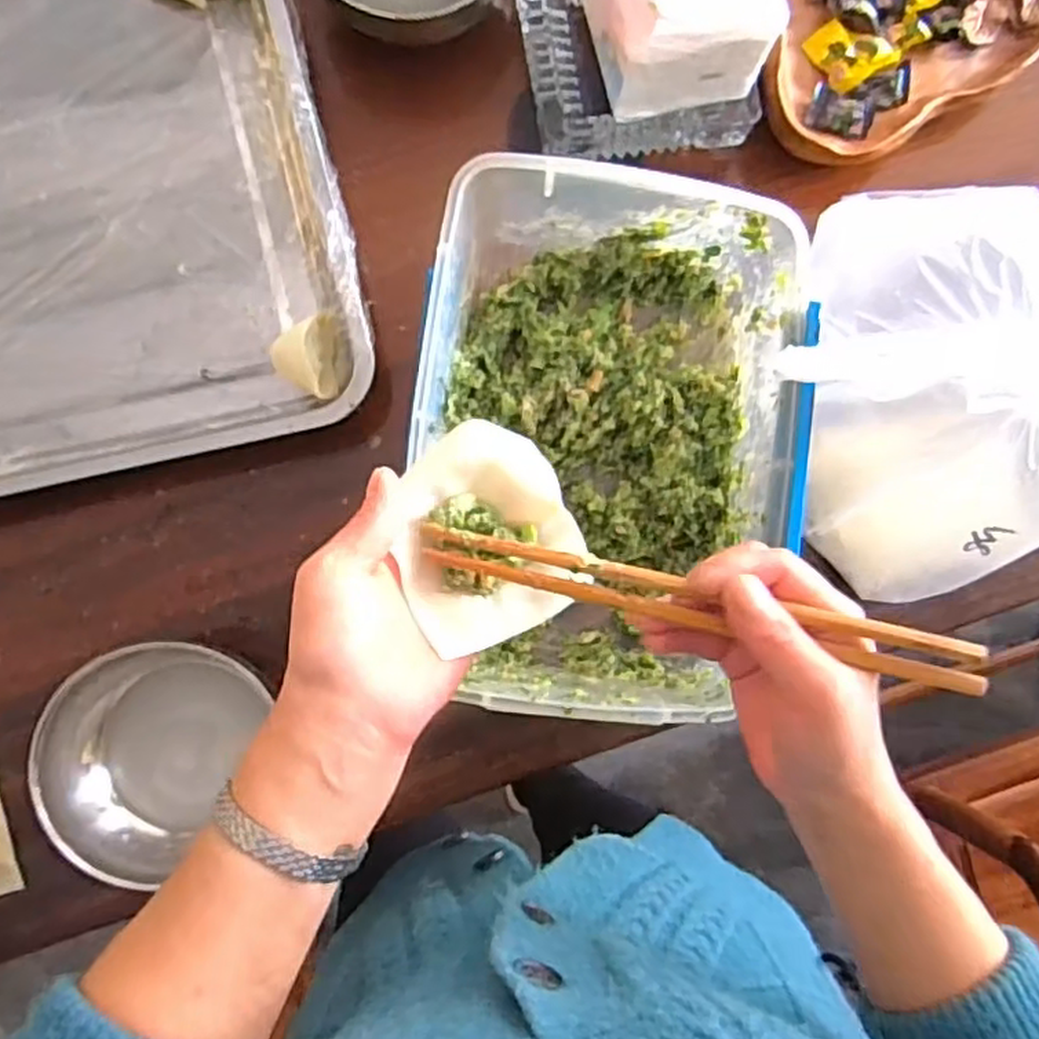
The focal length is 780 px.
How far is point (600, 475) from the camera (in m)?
0.43
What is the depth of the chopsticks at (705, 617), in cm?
32.3
